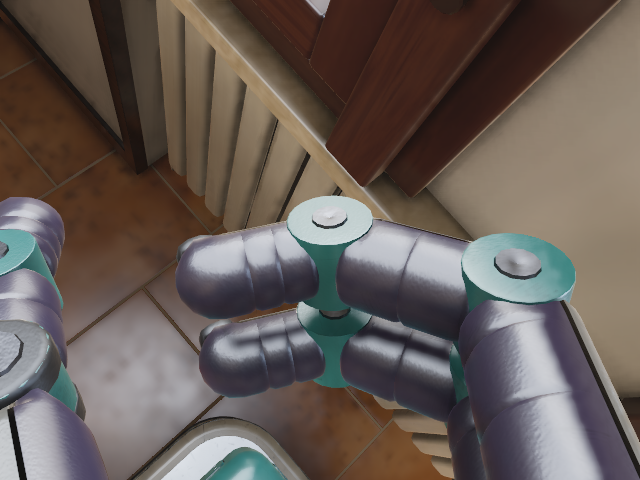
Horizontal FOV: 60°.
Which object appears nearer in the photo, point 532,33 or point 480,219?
point 532,33

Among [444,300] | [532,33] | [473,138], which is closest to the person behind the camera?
[444,300]

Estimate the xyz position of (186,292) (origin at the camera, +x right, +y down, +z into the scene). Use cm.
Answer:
(-2.0, 0.8, 8.3)

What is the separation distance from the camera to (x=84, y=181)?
1307mm

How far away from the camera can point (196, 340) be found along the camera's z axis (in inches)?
49.57

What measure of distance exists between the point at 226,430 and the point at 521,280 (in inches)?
39.13

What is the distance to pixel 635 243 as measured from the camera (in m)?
0.353

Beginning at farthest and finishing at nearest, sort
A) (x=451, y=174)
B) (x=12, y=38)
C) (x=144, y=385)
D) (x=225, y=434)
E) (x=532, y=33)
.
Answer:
(x=12, y=38), (x=144, y=385), (x=225, y=434), (x=451, y=174), (x=532, y=33)

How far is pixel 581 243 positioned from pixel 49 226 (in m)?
0.363

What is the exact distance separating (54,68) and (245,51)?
1003 millimetres

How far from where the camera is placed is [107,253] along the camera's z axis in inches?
50.06

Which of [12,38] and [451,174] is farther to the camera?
[12,38]

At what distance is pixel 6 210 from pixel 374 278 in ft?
0.255

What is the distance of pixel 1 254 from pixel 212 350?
0.136 ft

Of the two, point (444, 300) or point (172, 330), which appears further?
point (172, 330)

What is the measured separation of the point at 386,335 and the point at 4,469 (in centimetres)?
5.6

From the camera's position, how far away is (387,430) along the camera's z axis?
1.294 m

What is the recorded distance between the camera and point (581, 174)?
13.80 inches

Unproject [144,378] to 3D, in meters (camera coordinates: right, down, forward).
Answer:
(-0.380, 0.300, 1.212)

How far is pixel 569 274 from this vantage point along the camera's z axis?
7.3cm

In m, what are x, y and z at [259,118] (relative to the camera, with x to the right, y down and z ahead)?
(-0.078, -0.157, 0.722)

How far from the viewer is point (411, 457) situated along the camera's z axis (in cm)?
128.8

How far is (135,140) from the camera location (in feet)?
3.886
